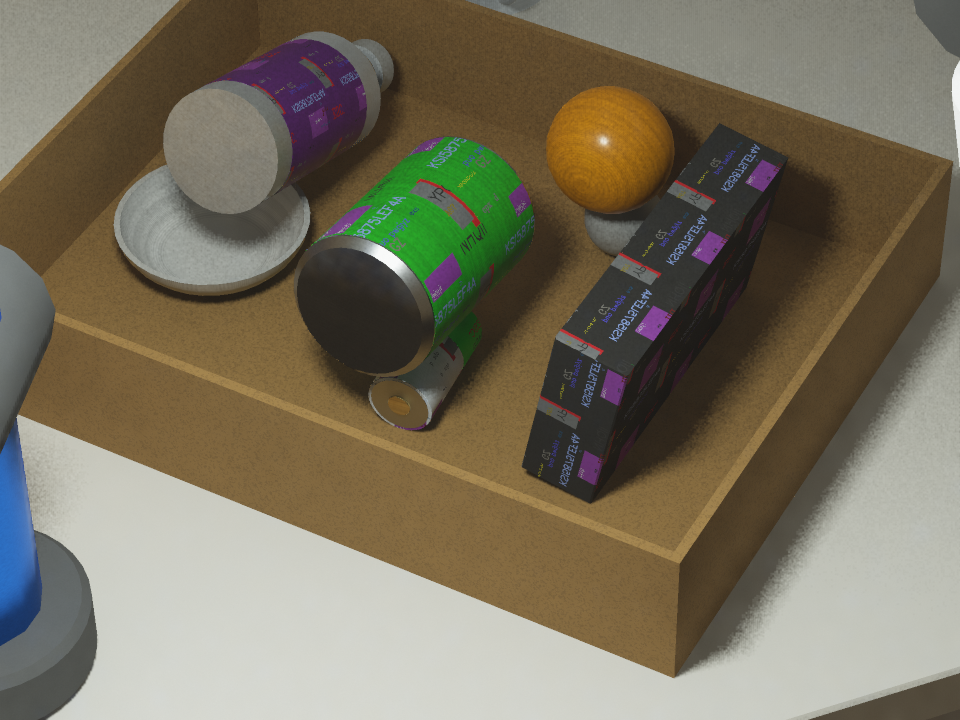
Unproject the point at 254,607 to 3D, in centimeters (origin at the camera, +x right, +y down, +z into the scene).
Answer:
(-10.2, 11.2, 148.4)

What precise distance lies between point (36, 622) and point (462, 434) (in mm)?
238

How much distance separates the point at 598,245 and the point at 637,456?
0.448 ft

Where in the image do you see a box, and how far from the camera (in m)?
(652, 313), 1.481 m

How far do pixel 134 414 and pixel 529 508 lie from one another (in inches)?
8.37

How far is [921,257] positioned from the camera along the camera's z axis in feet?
5.23

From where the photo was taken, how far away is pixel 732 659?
145.9 cm

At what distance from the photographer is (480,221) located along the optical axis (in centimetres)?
152.4

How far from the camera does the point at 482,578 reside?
1475mm

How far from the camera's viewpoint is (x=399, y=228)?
149.3cm

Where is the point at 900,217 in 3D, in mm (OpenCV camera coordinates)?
(208, -71, 1621)

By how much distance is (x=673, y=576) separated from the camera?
1407 mm

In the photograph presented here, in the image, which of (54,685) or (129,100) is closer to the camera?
(54,685)

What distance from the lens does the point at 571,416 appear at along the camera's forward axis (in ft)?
4.89

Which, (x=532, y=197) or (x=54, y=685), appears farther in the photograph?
(x=532, y=197)

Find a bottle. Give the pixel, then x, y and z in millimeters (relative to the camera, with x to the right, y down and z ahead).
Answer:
(275, 119), at (-97, -114, 1559)

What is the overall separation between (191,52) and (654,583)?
0.45 metres

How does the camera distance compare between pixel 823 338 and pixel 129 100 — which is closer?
pixel 823 338

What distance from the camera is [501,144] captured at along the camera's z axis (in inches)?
67.40
